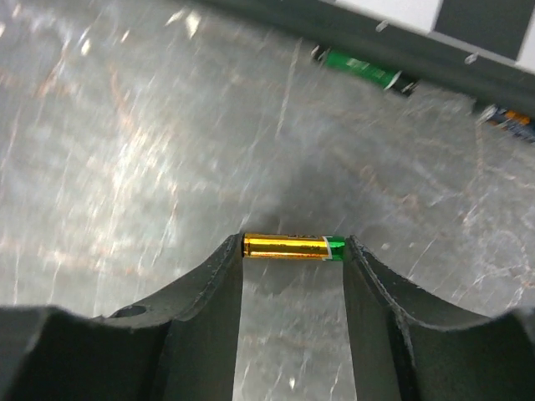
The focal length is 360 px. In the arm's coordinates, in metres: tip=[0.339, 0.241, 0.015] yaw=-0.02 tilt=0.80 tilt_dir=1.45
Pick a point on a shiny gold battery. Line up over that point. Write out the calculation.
Shiny gold battery: at (285, 246)
Going straight down, the gripper lands at: (294, 242)
Gap right in the picture ~ -0.005 m
Gap up in the picture ~ 0.001 m
Picture right, in the arm's axes = (cos(yaw), sin(yaw)) = (cos(-0.02), sin(-0.02)) = (1.000, -0.020)
Picture up, in the arm's axes = (-sin(yaw), cos(yaw)) = (0.020, 1.000)
Move = gap right * picture right + gap up * picture up = -0.005 * (1.000, -0.020) + 0.001 * (0.020, 1.000) = (-0.005, 0.001) m
New position = tip + move = (0.339, 0.241) + (-0.005, 0.001) = (0.334, 0.242) m
Length of the move = sqrt((-0.005)**2 + 0.001**2) = 0.005 m
Lined up to begin with (within 0.02 m)? 0.005 < 0.02, so yes
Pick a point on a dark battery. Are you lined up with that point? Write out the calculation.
Dark battery: at (523, 126)
Going straight down, the gripper lands at: (294, 242)
Gap right in the picture ~ 0.094 m
Gap up in the picture ~ 0.049 m
Picture right, in the arm's axes = (cos(yaw), sin(yaw)) = (cos(-0.02), sin(-0.02)) = (1.000, -0.020)
Picture up, in the arm's axes = (-sin(yaw), cos(yaw)) = (0.020, 1.000)
Move = gap right * picture right + gap up * picture up = 0.094 * (1.000, -0.020) + 0.049 * (0.020, 1.000) = (0.095, 0.047) m
New position = tip + move = (0.339, 0.241) + (0.095, 0.047) = (0.434, 0.288) m
Length of the move = sqrt(0.095**2 + 0.047**2) = 0.106 m
Lined up (within 0.02 m)? 0.106 >= 0.02, so no
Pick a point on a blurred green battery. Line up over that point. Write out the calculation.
Blurred green battery: at (361, 68)
Going straight down, the gripper lands at: (294, 242)
Gap right in the picture ~ 0.025 m
Gap up in the picture ~ 0.070 m
Picture right, in the arm's axes = (cos(yaw), sin(yaw)) = (cos(-0.02), sin(-0.02)) = (1.000, -0.020)
Picture up, in the arm's axes = (-sin(yaw), cos(yaw)) = (0.020, 1.000)
Move = gap right * picture right + gap up * picture up = 0.025 * (1.000, -0.020) + 0.070 * (0.020, 1.000) = (0.026, 0.070) m
New position = tip + move = (0.339, 0.241) + (0.026, 0.070) = (0.365, 0.311) m
Length of the move = sqrt(0.026**2 + 0.070**2) = 0.075 m
Lined up to begin with (within 0.02 m)? 0.075 >= 0.02, so no
